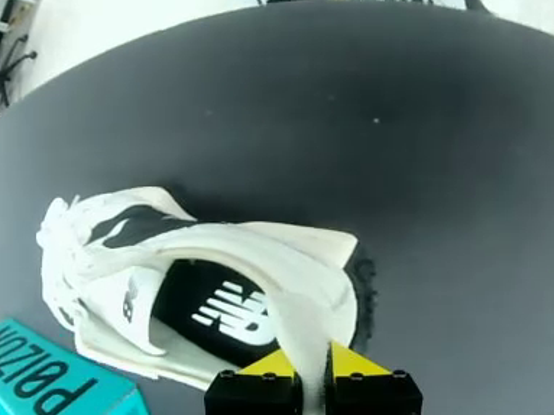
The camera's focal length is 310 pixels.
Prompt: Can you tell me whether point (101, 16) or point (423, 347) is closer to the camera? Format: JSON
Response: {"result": "point (423, 347)"}

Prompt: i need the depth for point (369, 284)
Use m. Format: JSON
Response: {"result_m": 0.220}

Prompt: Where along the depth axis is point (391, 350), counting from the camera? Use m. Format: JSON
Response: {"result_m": 0.218}

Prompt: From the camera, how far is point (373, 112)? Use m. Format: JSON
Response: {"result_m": 0.209}

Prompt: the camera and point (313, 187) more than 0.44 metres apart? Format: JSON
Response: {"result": false}

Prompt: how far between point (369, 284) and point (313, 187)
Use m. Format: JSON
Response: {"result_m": 0.085}

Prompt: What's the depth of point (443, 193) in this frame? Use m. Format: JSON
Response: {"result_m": 0.199}

